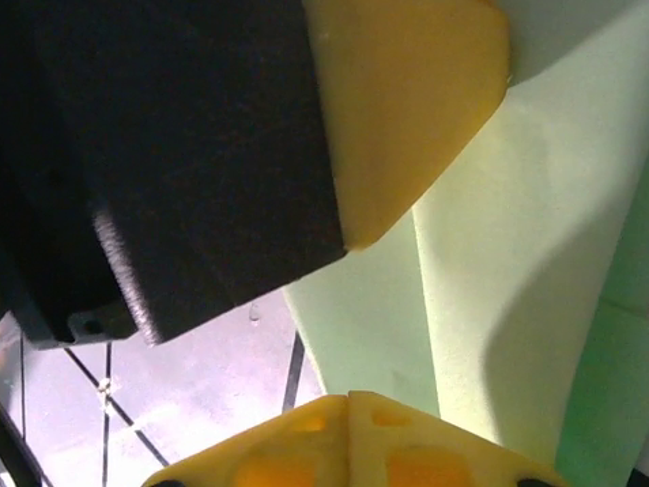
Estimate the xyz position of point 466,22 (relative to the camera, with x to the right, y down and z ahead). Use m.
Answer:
(0.019, -0.030, 0.071)

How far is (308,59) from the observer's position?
0.058 meters

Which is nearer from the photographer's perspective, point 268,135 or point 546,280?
point 268,135

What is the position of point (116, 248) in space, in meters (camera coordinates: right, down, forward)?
(-0.027, 0.001, 0.070)

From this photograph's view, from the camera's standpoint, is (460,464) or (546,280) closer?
(460,464)

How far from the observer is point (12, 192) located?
73 millimetres

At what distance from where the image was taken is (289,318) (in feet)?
0.456

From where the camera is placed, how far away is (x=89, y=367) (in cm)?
23.7

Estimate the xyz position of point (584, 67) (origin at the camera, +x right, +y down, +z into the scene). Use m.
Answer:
(0.040, -0.027, 0.081)

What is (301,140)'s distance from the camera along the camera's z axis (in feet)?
0.210

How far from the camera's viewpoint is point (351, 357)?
123 mm

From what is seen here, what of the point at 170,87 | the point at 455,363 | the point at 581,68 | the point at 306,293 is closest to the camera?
the point at 170,87

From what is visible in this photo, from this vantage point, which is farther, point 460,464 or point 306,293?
point 306,293

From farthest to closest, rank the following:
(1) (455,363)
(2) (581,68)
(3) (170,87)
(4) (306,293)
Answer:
(4) (306,293) > (1) (455,363) > (2) (581,68) > (3) (170,87)

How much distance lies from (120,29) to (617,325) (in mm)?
81

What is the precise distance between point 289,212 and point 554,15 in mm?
54

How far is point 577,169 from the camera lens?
0.276ft

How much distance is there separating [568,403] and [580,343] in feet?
0.037

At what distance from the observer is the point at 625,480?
3.43 inches

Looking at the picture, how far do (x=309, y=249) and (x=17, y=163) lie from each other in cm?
3.9

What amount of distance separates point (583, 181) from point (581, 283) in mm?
17

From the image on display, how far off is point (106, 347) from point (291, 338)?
0.382 feet

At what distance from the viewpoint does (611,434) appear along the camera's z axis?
87 mm
